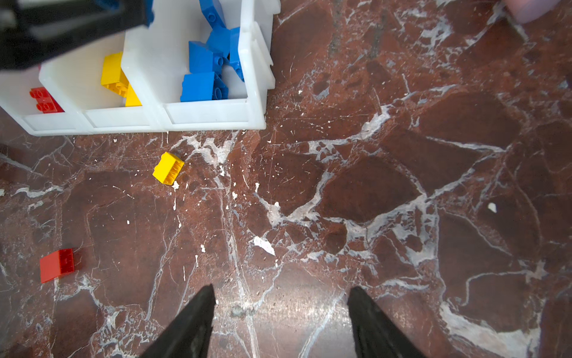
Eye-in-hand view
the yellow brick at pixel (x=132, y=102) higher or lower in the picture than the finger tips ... higher
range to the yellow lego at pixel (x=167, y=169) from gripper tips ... 20.5 cm
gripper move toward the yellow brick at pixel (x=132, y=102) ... 17.4 cm left, then 5.6 cm up, then 19.7 cm forward
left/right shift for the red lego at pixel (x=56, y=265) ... 29.3 cm left
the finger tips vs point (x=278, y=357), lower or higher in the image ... higher
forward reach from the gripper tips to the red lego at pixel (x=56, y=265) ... 13.3 cm
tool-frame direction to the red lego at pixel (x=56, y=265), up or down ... down
